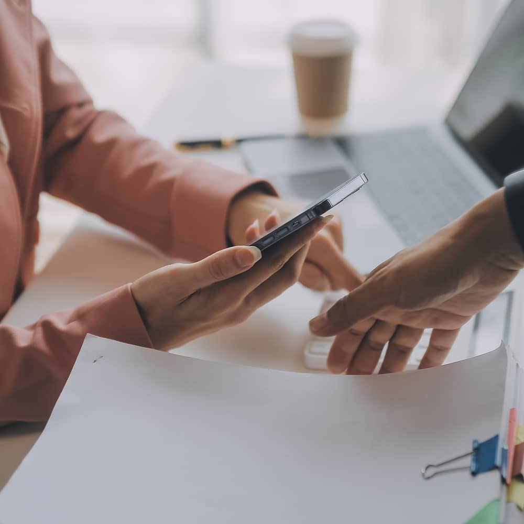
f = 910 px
| object width the disposable coffee cup | 82 millimeters |
| Euclidean distance the pen at (225, 141) to the disposable coffee cup at (322, 66) | 173 millimeters |
| farther from lens, the smartphone at (310, 213) or the blazer sleeve at (129, 169) | the blazer sleeve |
| the disposable coffee cup measured length | 139 millimeters |
